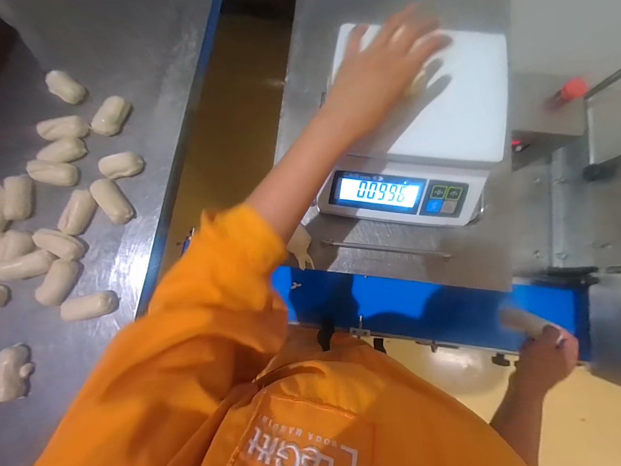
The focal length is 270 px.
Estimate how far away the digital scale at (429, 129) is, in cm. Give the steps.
Endpoints: (503, 34), (355, 218)
True span: about 35.2 cm
Span in pixels = sqrt((503 - 355)^2 + (218 - 34)^2) = 236 px
Distance = focal length * true span / span in pixels = 270 * 35.2 / 236 = 40.3 cm
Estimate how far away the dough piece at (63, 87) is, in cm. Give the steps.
Endpoints: (46, 73), (82, 101)
True span: about 9.2 cm
Span in pixels = sqrt((82 - 46)^2 + (101 - 73)^2) = 46 px
Distance = focal length * true span / span in pixels = 270 * 9.2 / 46 = 54.0 cm
